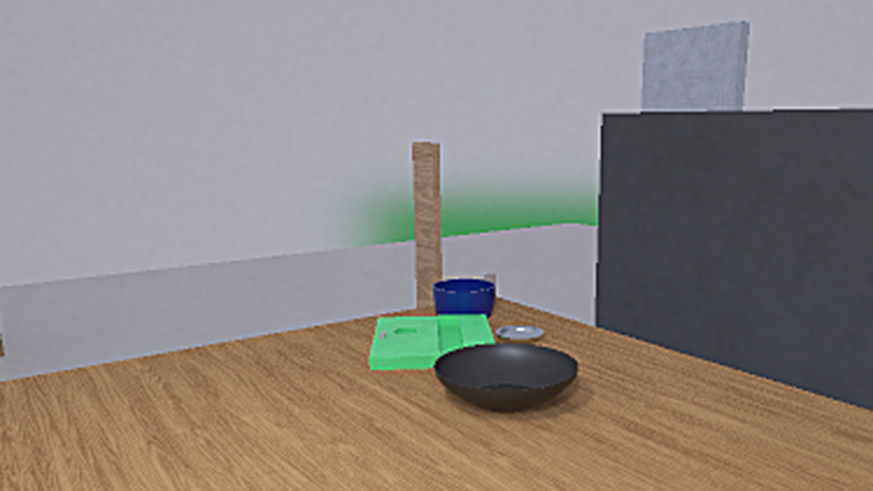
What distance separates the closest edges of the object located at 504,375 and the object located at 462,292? 25.1 centimeters.
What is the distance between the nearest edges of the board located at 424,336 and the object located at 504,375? 5.0 centimeters.
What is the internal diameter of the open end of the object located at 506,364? 15.2 centimeters.
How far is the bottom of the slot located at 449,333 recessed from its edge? 1.4 centimeters.
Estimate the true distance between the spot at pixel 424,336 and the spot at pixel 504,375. 17.8 centimeters.
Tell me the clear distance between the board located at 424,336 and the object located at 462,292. 2.2 centimeters.
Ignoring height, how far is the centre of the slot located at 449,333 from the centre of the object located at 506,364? 22.2 centimeters.
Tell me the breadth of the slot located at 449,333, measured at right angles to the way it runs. 3.2 centimeters.
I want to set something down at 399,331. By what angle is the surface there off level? 2 degrees.
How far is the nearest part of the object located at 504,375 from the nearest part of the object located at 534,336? 13.1 centimeters.
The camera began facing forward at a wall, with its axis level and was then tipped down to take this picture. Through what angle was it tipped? 9 degrees.
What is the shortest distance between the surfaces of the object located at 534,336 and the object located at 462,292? 7.9 centimeters.
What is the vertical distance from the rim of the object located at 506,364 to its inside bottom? 3.7 centimeters.
